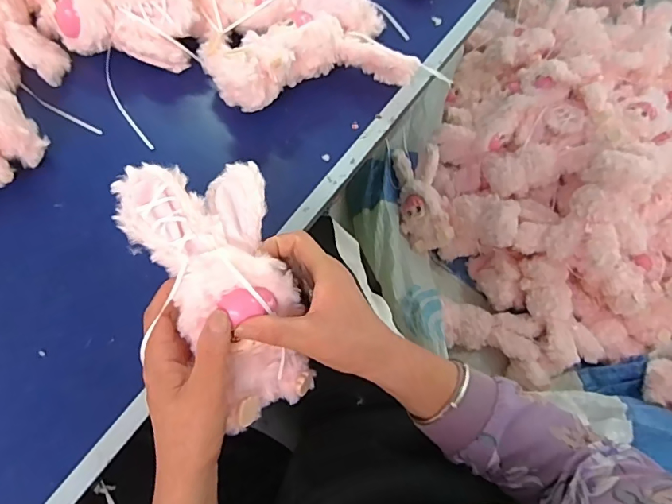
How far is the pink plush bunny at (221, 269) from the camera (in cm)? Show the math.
Opposite edges: (165, 167), (293, 404)
Real span: about 21.8 cm
Apparent span = sqrt((293 - 165)^2 + (404 - 167)^2) = 269 px
Focal length: about 460 px
Depth = focal length * real span / apparent span = 460 * 21.8 / 269 = 37.3 cm
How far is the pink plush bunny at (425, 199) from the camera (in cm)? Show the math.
Opposite edges: (402, 149), (421, 252)
Real span: about 22.7 cm
Apparent span = sqrt((421 - 402)^2 + (252 - 149)^2) = 105 px
Depth = focal length * real span / apparent span = 460 * 22.7 / 105 = 99.4 cm
